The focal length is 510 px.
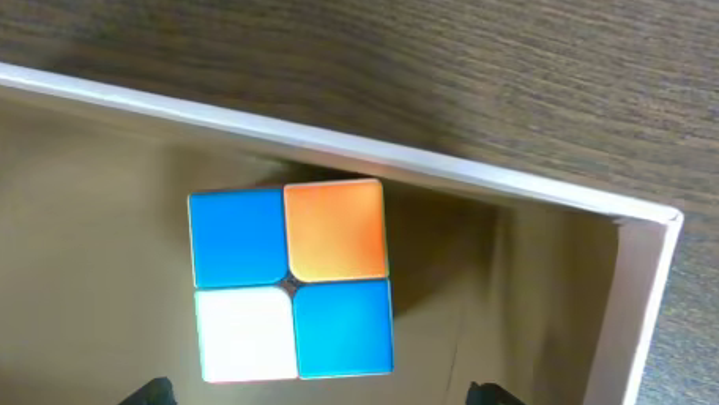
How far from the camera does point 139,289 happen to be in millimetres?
179

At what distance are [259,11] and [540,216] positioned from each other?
121mm

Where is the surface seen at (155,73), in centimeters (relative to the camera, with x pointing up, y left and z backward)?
(4.6, 7.3, -18.0)

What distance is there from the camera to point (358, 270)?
12.7cm

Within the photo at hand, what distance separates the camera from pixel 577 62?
18.2 centimetres

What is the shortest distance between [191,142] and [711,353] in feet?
0.65

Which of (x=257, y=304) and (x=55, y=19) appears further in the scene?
(x=55, y=19)

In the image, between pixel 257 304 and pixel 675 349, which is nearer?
pixel 257 304

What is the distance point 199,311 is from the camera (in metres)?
0.13

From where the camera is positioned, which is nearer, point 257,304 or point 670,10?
point 257,304

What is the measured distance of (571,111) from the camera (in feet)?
0.60

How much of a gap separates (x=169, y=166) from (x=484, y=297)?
12.1 centimetres

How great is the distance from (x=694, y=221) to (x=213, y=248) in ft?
0.53

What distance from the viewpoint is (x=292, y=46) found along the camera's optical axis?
18.1 cm

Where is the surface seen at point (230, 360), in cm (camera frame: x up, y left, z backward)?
(-4.0, 3.3, -12.7)

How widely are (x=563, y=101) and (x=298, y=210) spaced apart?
0.356ft

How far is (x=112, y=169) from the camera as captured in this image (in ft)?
0.58

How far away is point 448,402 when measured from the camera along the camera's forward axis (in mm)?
183

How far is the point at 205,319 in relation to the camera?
0.417 feet

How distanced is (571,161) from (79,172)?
0.17 m

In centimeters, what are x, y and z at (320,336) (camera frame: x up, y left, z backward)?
(-3.4, 1.0, -12.7)
